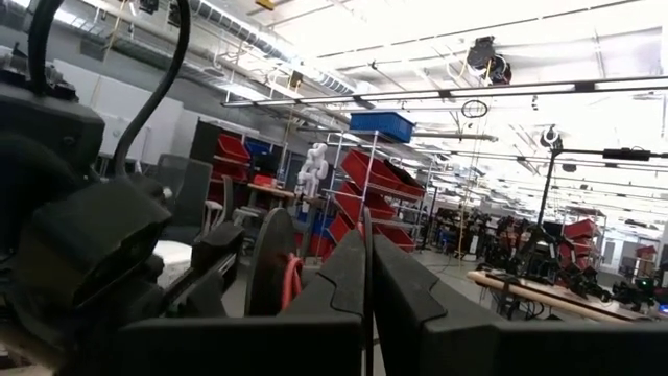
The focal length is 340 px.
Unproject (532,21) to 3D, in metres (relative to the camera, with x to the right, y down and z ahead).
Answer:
(1.944, -1.657, 3.298)

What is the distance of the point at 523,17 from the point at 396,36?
1371 mm

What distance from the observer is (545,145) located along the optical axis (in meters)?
4.79

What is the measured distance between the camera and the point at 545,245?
8.209 feet

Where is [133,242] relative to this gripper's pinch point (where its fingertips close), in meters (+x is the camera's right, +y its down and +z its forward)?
(-0.109, 0.007, 0.054)

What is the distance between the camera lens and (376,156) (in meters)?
3.41

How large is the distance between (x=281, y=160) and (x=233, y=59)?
1.61 metres

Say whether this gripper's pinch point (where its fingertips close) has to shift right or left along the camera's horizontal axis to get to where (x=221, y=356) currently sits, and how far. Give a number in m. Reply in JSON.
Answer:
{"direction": "left", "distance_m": 0.023}

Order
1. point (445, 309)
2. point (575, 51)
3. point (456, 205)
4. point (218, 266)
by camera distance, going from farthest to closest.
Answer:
point (456, 205), point (575, 51), point (218, 266), point (445, 309)

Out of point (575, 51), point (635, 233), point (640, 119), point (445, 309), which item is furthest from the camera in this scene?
point (635, 233)

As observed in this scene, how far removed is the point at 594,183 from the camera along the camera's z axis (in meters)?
4.58

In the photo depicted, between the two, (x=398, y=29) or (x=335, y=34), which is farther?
(x=335, y=34)

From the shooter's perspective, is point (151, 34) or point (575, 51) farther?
point (151, 34)

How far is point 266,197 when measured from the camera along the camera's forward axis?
4063 millimetres

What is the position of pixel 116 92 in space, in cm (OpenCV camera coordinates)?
(-265.7, -117.8, 405.9)

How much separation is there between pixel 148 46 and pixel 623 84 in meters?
5.22

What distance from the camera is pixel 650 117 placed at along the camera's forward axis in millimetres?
3774

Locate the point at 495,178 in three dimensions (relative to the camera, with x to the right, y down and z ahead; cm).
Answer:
(247.1, -17.9, 521.1)

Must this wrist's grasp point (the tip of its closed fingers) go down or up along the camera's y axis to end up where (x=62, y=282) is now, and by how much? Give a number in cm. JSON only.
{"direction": "down", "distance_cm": 2.3}

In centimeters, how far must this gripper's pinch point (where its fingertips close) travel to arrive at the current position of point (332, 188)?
333.0

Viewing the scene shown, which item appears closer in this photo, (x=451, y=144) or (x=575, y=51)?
(x=575, y=51)

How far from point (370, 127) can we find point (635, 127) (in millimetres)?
3325

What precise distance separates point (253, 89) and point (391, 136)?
9.614 ft

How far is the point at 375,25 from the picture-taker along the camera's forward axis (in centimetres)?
401.0

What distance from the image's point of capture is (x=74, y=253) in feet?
0.48

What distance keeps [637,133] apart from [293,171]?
4.41 metres

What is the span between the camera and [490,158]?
505.7 centimetres
